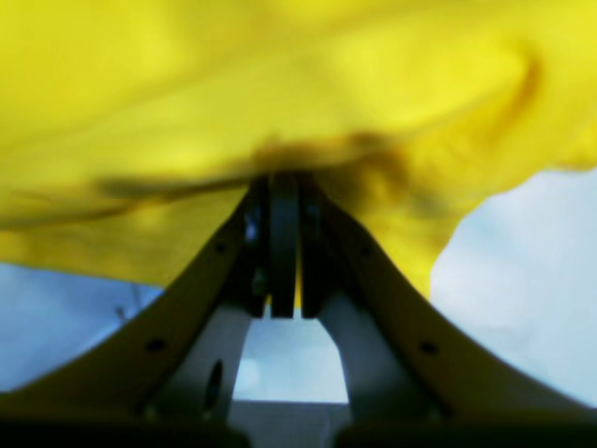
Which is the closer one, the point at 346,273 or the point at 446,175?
the point at 346,273

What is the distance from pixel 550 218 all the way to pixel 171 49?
0.558 ft

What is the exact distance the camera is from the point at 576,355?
0.557 feet

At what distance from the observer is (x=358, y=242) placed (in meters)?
0.086

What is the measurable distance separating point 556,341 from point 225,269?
17.5 cm

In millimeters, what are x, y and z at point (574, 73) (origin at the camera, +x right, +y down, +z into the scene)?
(98, -53, 122)

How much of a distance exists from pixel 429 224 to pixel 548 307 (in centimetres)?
7.3

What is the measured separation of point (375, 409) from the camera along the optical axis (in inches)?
2.72

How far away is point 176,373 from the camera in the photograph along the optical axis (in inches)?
2.08

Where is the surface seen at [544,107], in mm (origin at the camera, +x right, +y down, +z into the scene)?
(90, -43, 126)

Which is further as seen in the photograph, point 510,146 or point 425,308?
point 510,146

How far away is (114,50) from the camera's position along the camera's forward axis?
13.0 centimetres

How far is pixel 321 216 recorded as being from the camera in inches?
3.72

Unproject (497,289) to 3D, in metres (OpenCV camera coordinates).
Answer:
(0.092, 0.030, 0.159)

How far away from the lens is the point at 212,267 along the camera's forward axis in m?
0.077

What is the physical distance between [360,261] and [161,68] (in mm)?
111

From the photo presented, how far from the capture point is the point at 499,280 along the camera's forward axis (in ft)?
0.516

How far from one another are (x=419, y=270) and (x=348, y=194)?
0.162ft

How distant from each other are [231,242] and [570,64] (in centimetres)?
13.3

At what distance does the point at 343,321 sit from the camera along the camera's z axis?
0.267ft
